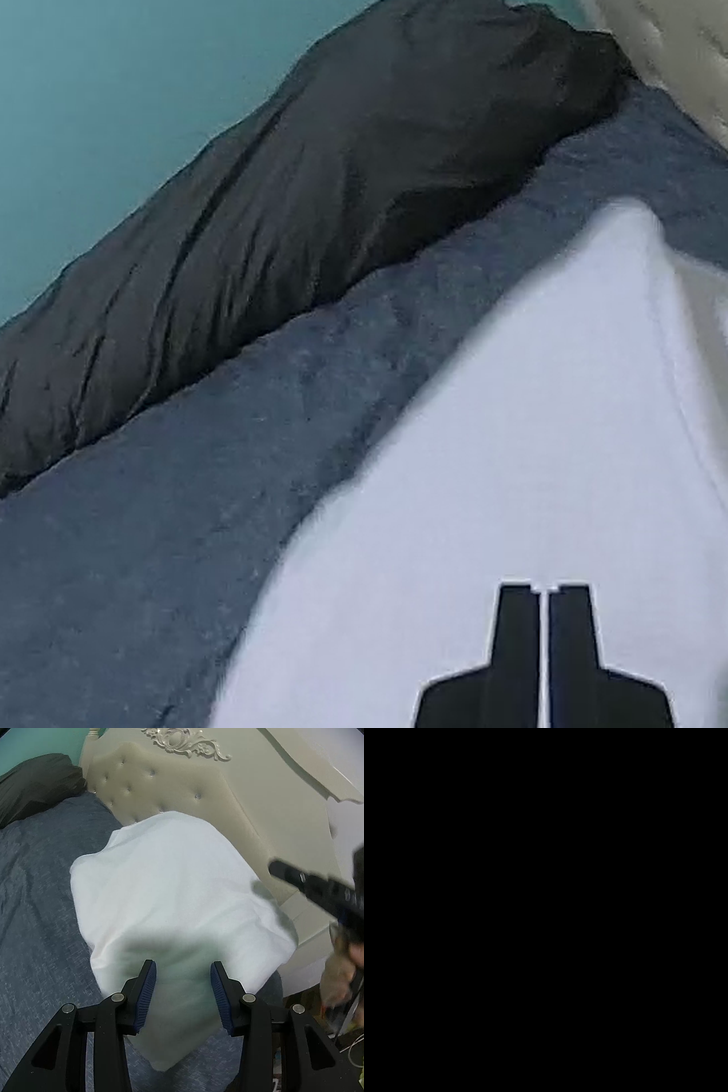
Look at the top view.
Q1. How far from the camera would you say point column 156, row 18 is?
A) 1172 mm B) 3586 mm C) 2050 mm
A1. A

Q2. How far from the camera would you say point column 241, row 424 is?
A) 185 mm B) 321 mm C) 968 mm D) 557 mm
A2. C

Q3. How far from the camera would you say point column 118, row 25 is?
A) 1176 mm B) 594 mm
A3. A

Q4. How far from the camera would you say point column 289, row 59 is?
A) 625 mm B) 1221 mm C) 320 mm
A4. B

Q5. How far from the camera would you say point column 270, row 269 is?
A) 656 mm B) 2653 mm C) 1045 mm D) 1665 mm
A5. C

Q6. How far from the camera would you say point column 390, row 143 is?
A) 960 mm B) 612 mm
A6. A

